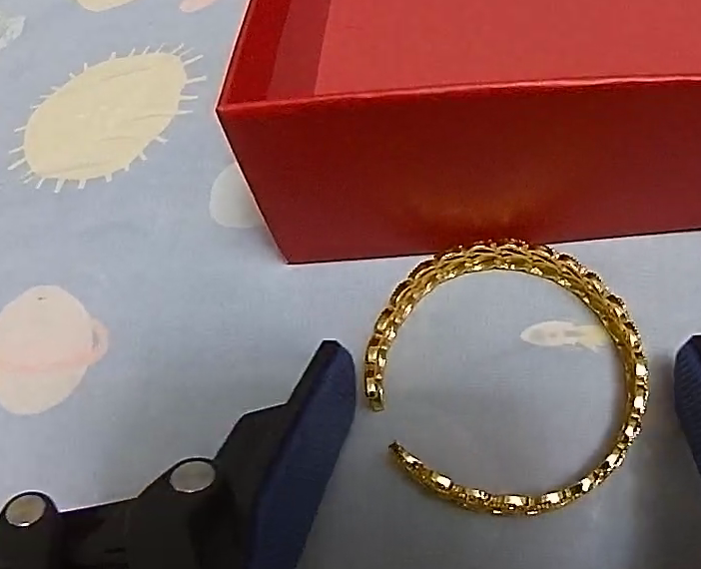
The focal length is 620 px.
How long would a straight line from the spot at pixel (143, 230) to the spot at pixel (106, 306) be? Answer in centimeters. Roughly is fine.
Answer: 2 cm
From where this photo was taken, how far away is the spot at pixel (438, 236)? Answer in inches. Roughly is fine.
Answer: 5 in
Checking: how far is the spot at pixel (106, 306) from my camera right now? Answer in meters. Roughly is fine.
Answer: 0.15 m
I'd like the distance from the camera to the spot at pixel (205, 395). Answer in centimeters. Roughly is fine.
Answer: 13 cm
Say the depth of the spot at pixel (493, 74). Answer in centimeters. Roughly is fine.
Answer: 17 cm
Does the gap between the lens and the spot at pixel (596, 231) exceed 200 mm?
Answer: no
